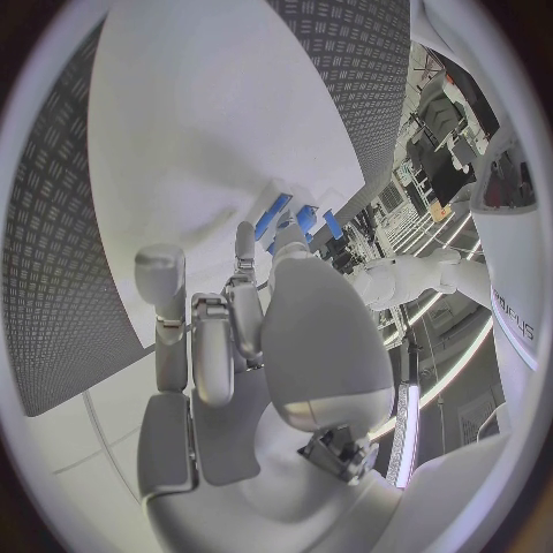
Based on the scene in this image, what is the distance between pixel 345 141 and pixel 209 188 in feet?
0.424

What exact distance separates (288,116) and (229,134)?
0.117 feet

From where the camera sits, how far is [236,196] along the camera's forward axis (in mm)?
103

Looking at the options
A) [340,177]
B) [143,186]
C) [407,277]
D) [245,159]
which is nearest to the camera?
[143,186]

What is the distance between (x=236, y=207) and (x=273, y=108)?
0.064 metres

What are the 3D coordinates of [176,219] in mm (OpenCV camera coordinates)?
(-59, -28, 83)

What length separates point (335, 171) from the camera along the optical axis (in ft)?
0.520

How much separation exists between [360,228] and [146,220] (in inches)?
34.40

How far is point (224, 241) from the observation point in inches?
5.50

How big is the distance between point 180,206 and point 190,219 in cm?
1.4

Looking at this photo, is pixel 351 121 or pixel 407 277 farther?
pixel 407 277

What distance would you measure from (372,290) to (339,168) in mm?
269

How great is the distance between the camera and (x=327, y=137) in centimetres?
10.2

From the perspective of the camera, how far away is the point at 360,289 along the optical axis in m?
0.332

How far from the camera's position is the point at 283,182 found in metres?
0.120

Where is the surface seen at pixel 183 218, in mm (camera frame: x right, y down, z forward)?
(-56, -29, 86)

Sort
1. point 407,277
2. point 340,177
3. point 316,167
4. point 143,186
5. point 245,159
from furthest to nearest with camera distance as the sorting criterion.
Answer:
point 407,277 > point 340,177 > point 316,167 > point 245,159 > point 143,186

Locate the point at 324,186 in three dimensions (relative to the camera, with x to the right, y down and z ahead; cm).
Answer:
(6.4, -8.8, 17.2)

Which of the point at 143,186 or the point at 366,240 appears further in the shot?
the point at 366,240

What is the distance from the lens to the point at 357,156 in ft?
0.518

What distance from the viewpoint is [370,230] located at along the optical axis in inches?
26.60

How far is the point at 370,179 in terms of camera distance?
0.277m

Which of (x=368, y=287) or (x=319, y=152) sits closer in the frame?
(x=319, y=152)
